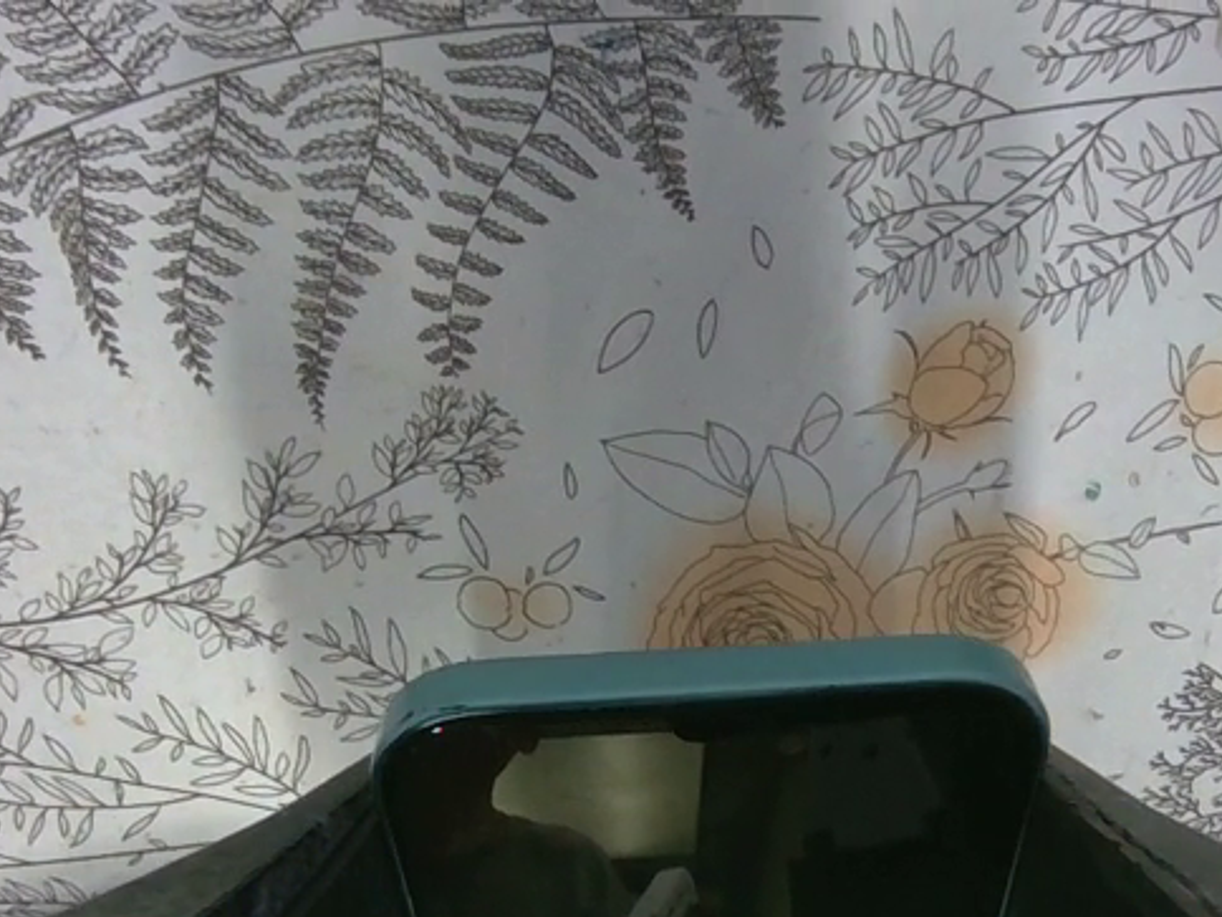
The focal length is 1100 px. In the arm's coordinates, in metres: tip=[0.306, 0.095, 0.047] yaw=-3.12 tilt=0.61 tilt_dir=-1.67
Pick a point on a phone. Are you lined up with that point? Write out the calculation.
Phone: pixel (708, 827)
Where the gripper would land, going straight down: (716, 752)
Error right in the image ≈ -0.003 m
Error up in the image ≈ 0.005 m, ignoring height (the point only appears below the landing spot because of the viewpoint)
Image right, in the arm's axes = (cos(yaw), sin(yaw)) = (cos(-3.12), sin(-3.12)) = (-1.000, -0.022)
Image up, in the arm's axes = (-sin(yaw), cos(yaw)) = (0.022, -1.000)
Move = error right × image right + error up × image up = -0.003 × (-1.000, -0.022) + 0.005 × (0.022, -1.000) = (0.003, -0.005) m
Target = tip + move = (0.306, 0.095) + (0.003, -0.005) = (0.309, 0.090) m
Length of the move = √(0.003² + (-0.005)²) = 0.006 m
Lined up (within 0.02 m)? 0.006 < 0.02, so yes
